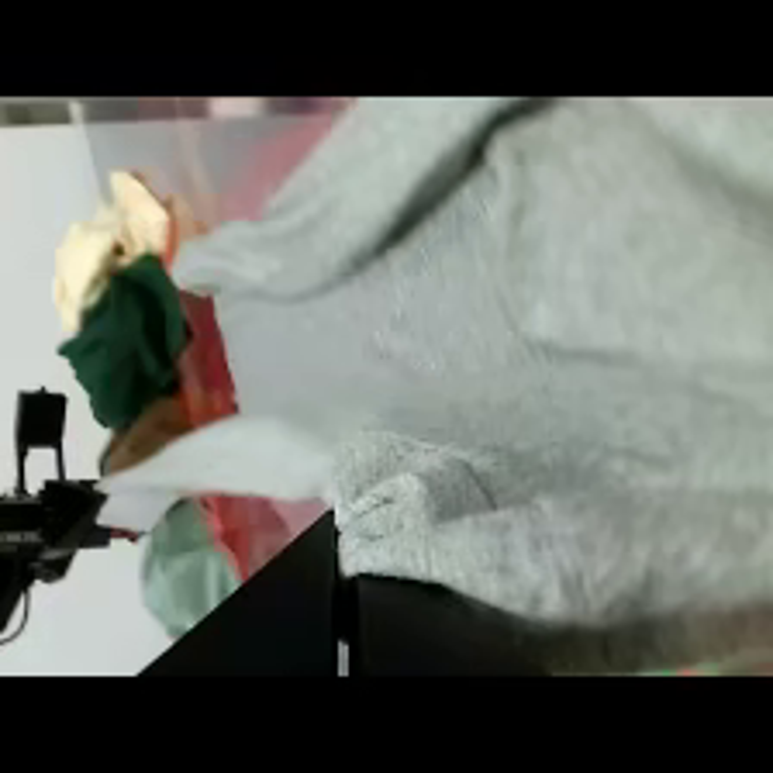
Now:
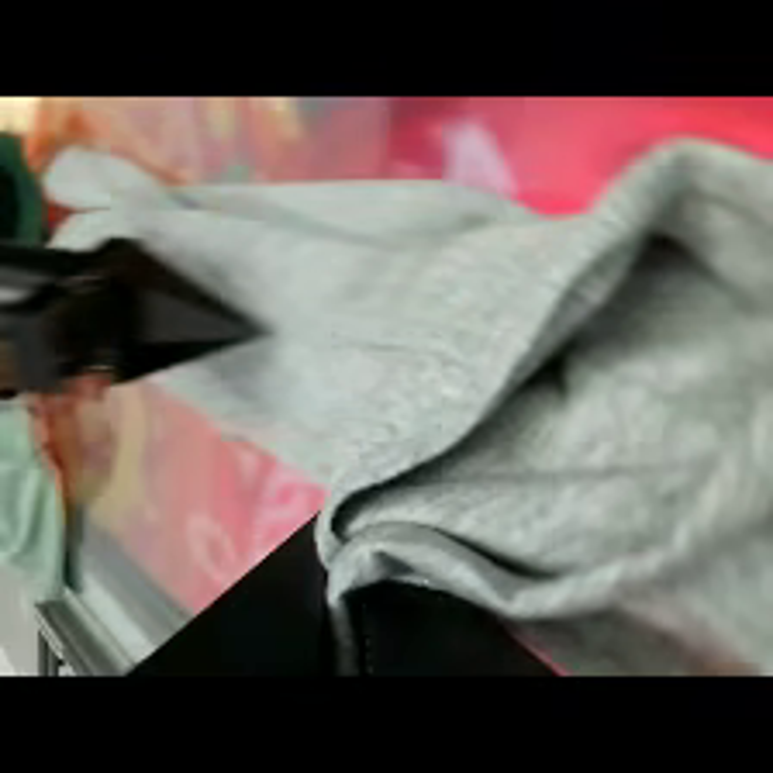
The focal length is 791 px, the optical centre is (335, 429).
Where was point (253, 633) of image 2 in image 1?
on the gripper
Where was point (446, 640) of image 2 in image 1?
on the gripper
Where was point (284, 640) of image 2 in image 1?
on the gripper
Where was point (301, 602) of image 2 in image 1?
on the gripper
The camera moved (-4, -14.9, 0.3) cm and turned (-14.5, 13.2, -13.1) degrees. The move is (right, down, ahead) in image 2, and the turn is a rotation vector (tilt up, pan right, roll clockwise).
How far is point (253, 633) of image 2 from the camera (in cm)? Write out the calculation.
Same point in image 1: it moves with the camera, so can't triangulate
Depth ≈ 13.1 cm
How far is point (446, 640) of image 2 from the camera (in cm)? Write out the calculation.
Same point in image 1: it moves with the camera, so can't triangulate
Depth ≈ 13.0 cm
